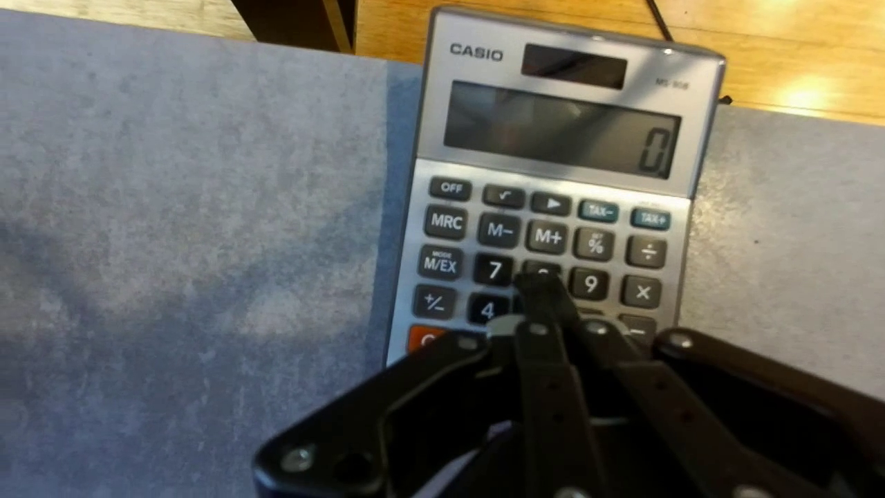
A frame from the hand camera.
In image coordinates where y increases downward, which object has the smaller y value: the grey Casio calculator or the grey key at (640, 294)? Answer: The grey Casio calculator.
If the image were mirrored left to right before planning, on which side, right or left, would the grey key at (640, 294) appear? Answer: Left.
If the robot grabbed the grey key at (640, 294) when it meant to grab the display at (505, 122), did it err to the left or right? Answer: Right.
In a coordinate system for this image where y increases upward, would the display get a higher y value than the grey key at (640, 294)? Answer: Yes.
